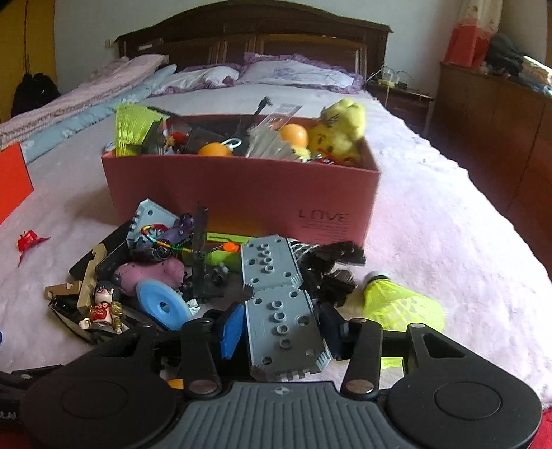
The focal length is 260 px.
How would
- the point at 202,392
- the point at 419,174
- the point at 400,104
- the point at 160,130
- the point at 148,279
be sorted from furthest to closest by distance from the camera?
the point at 400,104 > the point at 419,174 > the point at 160,130 > the point at 148,279 > the point at 202,392

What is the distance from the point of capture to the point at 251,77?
1453 mm

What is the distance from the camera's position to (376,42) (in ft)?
4.902

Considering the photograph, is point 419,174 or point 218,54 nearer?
point 419,174

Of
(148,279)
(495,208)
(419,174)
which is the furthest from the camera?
(495,208)

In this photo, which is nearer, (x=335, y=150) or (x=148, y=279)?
(x=148, y=279)

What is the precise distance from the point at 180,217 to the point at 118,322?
11.2 cm

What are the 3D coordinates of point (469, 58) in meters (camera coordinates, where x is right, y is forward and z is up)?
(1.272, 1.175, 1.154)

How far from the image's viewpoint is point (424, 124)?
4.929ft

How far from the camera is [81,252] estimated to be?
246 millimetres

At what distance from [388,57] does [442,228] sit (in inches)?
73.78

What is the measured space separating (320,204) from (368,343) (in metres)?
0.162

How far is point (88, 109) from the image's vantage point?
0.921 metres

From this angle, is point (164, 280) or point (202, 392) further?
point (164, 280)

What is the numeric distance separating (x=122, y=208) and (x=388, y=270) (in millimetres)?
292

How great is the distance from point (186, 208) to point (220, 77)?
1.392 meters

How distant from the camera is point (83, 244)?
0.255 meters

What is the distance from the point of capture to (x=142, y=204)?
0.663ft

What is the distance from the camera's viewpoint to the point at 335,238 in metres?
0.246

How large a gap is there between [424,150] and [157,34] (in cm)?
209.1

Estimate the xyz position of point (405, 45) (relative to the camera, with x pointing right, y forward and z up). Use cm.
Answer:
(94.1, 148.3, 135.8)

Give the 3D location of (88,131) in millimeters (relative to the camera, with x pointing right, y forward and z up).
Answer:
(-706, 783, 364)

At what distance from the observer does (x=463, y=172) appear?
481mm
